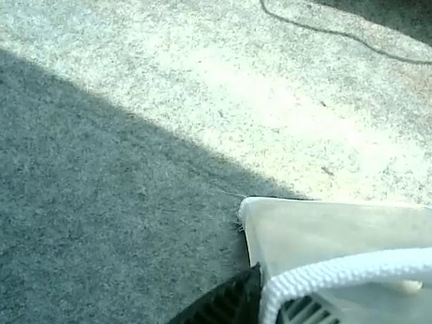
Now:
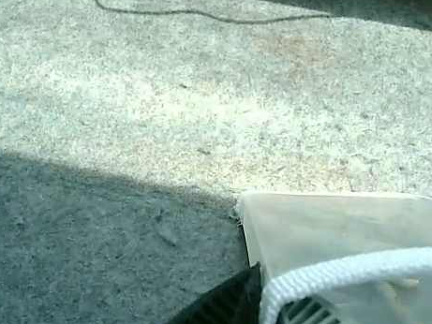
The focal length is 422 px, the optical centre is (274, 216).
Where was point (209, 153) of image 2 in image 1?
[332, 174]
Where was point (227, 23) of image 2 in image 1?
[379, 55]
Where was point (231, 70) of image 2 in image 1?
[372, 100]
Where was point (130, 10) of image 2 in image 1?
[291, 21]
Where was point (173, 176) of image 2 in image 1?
[293, 187]
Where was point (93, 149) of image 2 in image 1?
[224, 141]
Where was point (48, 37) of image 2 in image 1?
[210, 27]
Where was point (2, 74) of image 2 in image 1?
[160, 50]
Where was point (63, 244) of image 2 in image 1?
[177, 223]
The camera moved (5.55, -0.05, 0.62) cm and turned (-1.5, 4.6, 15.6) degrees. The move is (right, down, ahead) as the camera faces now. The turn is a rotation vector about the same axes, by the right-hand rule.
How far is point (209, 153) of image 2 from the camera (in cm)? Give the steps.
Match in image 1: (332, 174)
Lens distortion: small
Without the rotation = (332, 174) rotated by (1.5, -4.6, -15.6) degrees = (283, 154)
Parallax in x = 283 - 209 = 74 px
Pixels from centre = 283 - 274 = 9 px
Depth = (focal length * move right - pixels from centre * move ahead) / parallax = (422 * 5.55 - 9 * 0.62) / 74 = (2342.1 - 5.58) / 74 = 2336.52 / 74 = 31.6 cm
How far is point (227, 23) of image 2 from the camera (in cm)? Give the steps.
Match in image 1: (379, 55)
Lens distortion: small
Without the rotation = (379, 55) rotated by (1.5, -4.6, -15.6) degrees = (297, 27)
Parallax in x = 297 - 227 = 70 px
Pixels from centre = 297 - 274 = 23 px
Depth = (focal length * move right - pixels from centre * move ahead) / parallax = (422 * 5.55 - 23 * 0.62) / 70 = (2342.1 - 14.26) / 70 = 2327.84 / 70 = 33.3 cm
